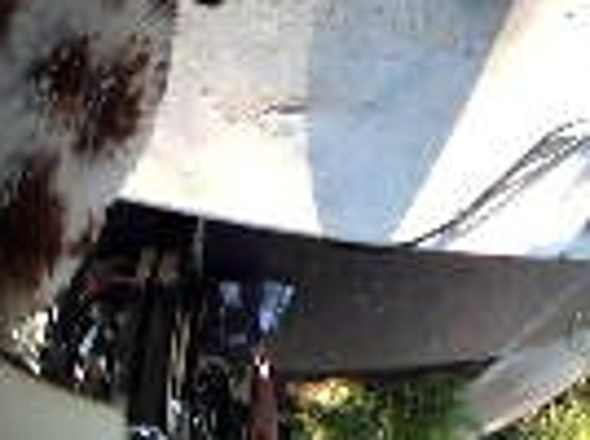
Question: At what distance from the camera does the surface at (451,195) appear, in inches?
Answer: Maybe 11.0 in.

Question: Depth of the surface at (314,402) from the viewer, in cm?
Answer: Its depth is about 193.9 cm.

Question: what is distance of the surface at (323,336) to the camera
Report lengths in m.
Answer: Depth: 1.529 m.

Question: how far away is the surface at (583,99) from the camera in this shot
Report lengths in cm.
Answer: I'd say 18.9 cm.

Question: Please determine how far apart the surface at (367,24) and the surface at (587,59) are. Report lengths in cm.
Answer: Estimated: 17.8 cm.

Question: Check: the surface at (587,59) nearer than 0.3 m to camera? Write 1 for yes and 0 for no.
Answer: 1

